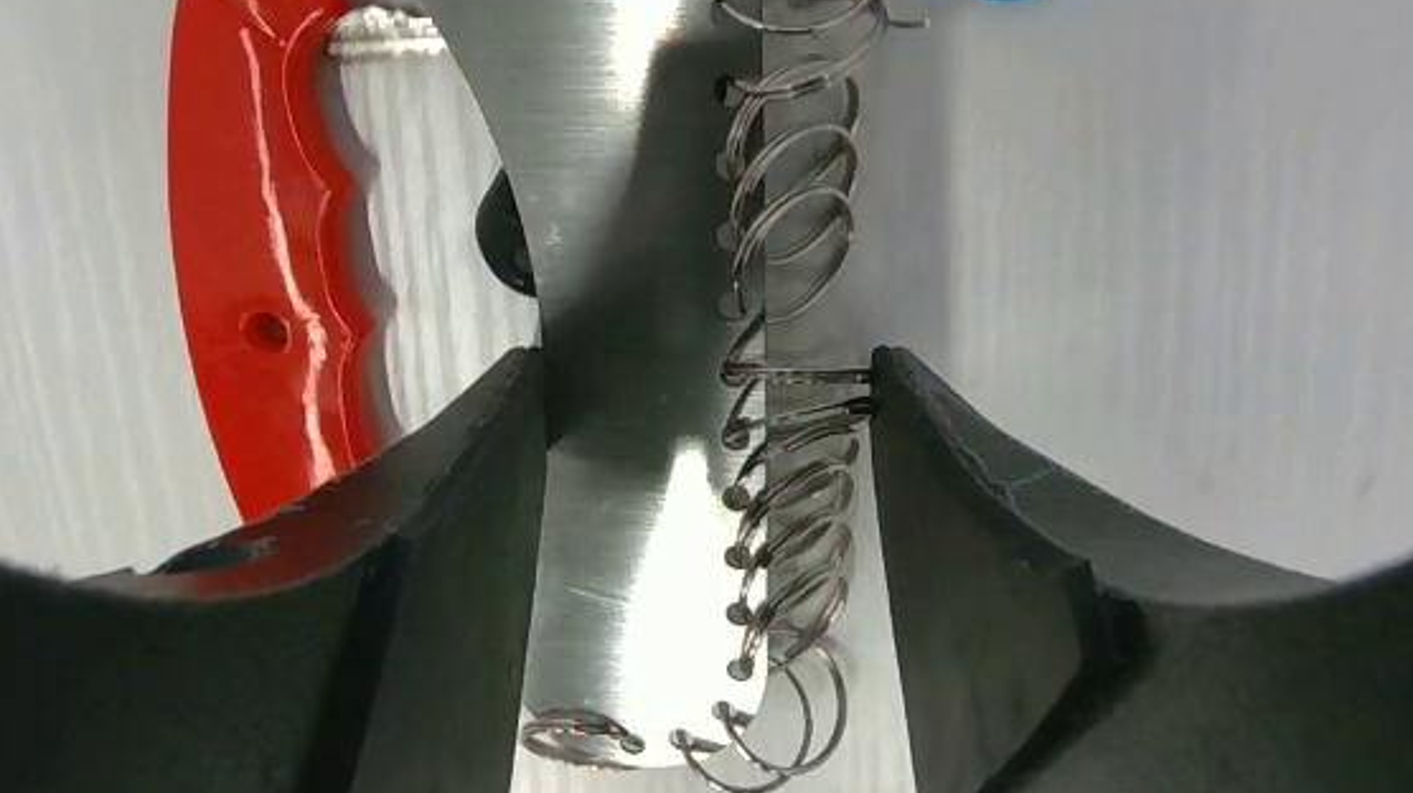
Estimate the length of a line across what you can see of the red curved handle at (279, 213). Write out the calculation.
Actual size ≈ 2.7 cm
Edges: (171, 221), (351, 208)
Apparent size = √((351 − 171)² + (221 − 208)²) = 180 px
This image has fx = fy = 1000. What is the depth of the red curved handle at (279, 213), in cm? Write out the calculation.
Distance from the camera = focal length × actual size / apparent size = 1000 × 2.7 / 180 = 15.0 cm
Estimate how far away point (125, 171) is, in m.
0.15
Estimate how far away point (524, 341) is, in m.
0.15
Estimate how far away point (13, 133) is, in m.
0.14
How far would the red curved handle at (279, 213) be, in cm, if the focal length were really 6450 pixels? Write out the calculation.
Distance from the camera = focal length × actual size / apparent size = 6450 × 2.7 / 180 = 96.8 cm
